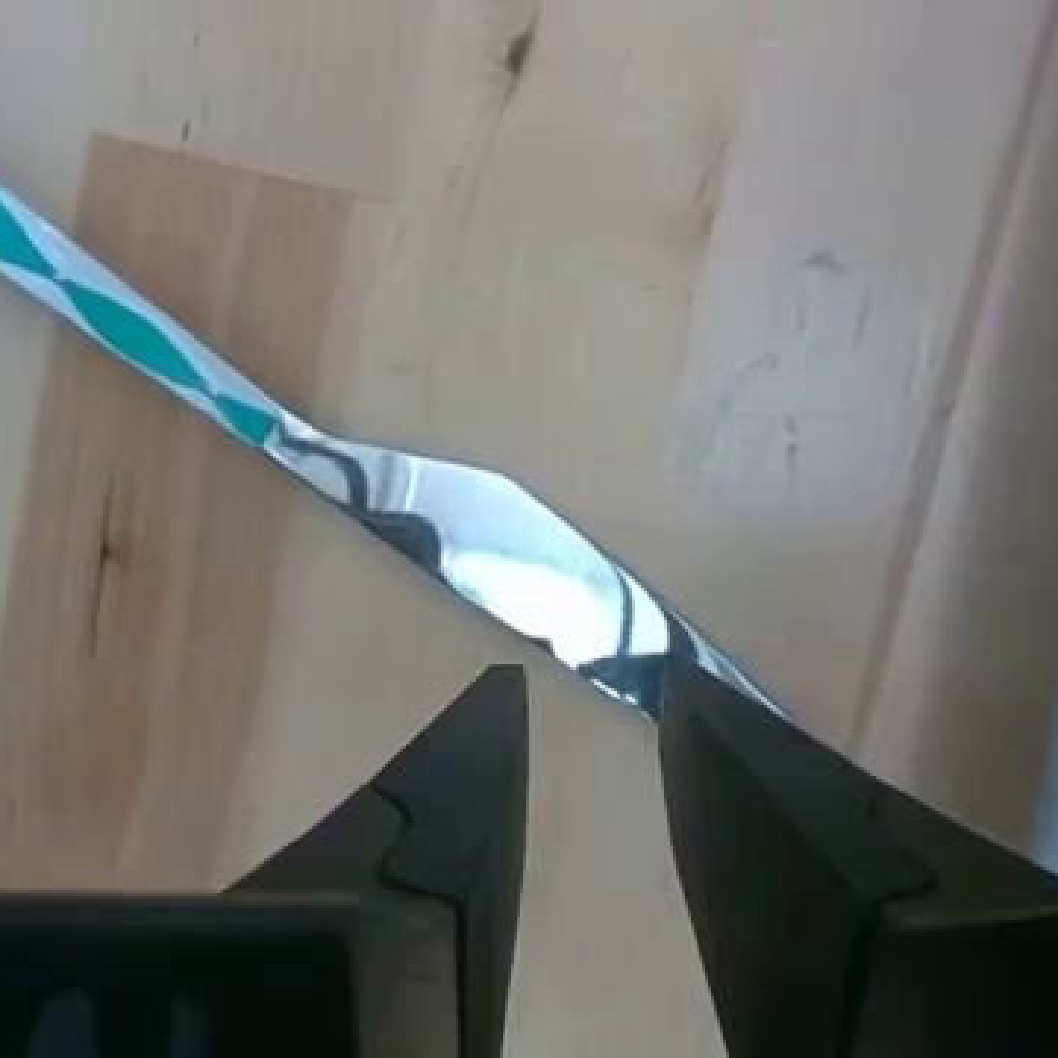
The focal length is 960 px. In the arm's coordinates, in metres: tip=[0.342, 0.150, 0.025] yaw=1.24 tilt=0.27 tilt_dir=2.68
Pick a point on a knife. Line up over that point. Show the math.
Knife: pixel (474, 559)
Where the gripper would land: (567, 634)
Offset right in the picture ≈ -0.014 m
Offset up in the picture ≈ 0.011 m
Picture right, in the arm's axes = (cos(yaw), sin(yaw)) = (cos(1.24), sin(1.24)) = (0.325, 0.946)
Picture up, in the arm's axes = (-sin(yaw), cos(yaw)) = (-0.946, 0.325)
Move = offset right × picture right + offset up × picture up = -0.014 × (0.325, 0.946) + 0.011 × (-0.946, 0.325) = (-0.015, -0.010) m
Target = tip + move = (0.342, 0.150) + (-0.015, -0.010) = (0.327, 0.140) m
Distance to move = √((-0.015)² + (-0.010)²) = 0.018 m
Already lined up (within 0.02 m)? 0.018 < 0.02, so yes
